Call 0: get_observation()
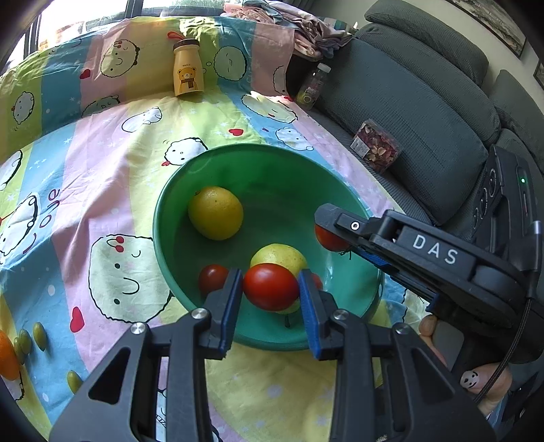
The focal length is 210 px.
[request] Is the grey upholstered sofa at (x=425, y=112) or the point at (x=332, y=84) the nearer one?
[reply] The grey upholstered sofa at (x=425, y=112)
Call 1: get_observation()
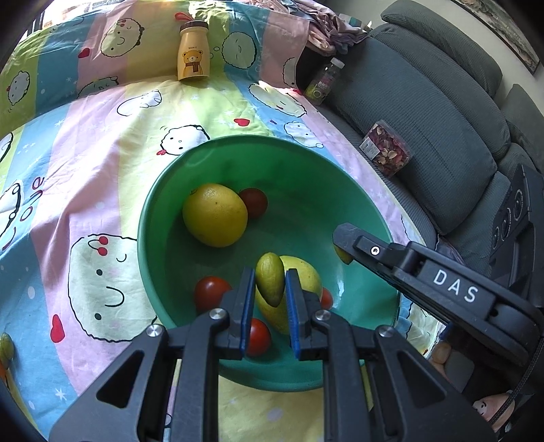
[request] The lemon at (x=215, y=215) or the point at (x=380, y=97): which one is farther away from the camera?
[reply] The point at (x=380, y=97)
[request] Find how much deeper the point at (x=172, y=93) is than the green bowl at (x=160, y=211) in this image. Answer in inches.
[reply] Approx. 6.1 inches
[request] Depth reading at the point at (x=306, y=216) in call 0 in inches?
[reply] Approx. 10.2 inches
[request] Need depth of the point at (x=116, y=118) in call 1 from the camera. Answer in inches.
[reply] Approx. 8.4 inches
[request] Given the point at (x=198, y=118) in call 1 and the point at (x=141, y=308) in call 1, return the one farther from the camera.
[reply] The point at (x=198, y=118) in call 1
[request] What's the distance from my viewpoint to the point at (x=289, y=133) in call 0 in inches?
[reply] Approx. 16.2 inches
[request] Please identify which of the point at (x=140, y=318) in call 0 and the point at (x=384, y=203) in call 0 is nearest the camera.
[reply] The point at (x=140, y=318) in call 0
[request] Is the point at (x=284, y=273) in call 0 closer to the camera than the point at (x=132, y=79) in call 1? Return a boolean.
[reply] True
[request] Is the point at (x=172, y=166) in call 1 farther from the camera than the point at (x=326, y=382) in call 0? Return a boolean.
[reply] False
